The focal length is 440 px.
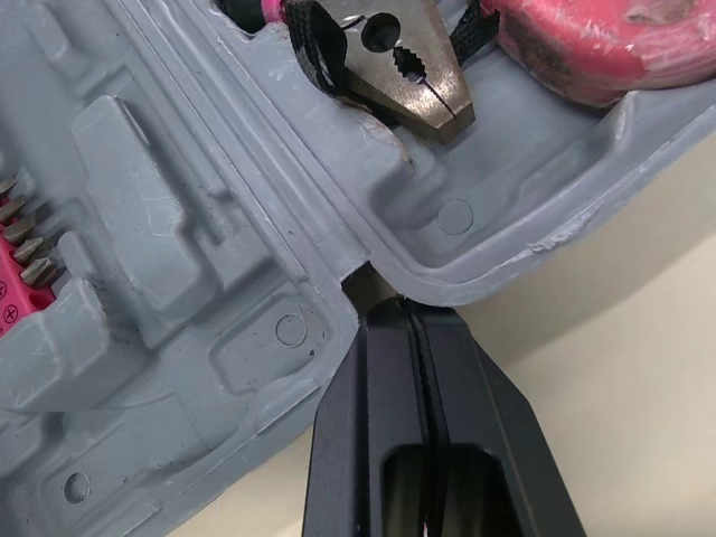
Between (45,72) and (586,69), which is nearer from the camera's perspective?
(586,69)

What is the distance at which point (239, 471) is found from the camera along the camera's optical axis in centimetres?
9.1

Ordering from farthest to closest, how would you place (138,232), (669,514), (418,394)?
(138,232) > (669,514) > (418,394)

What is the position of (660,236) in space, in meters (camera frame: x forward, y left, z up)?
(0.096, -0.065, 0.007)

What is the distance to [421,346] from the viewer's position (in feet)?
0.26

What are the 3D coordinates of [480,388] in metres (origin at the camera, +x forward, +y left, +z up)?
(0.068, -0.018, -0.018)

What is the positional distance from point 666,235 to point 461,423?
0.225 feet

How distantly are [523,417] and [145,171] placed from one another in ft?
0.34

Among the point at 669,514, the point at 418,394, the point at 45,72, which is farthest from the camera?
the point at 45,72

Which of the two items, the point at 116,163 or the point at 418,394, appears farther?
the point at 116,163

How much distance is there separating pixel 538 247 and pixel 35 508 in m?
0.14

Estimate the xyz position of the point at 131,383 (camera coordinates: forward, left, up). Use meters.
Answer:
(0.110, 0.058, -0.028)

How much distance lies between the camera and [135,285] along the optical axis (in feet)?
0.35

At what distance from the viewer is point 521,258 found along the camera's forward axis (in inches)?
3.23

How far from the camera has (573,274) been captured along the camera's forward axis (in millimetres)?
98

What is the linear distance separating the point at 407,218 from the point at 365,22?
46mm

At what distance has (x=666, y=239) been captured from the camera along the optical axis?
0.10 meters

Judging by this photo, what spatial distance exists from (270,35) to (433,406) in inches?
3.80

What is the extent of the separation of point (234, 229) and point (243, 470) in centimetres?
5.4

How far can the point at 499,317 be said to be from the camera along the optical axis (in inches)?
3.97

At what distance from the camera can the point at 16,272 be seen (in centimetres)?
11.6

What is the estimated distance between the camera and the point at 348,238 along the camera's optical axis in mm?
94

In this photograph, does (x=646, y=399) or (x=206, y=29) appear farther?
(x=206, y=29)
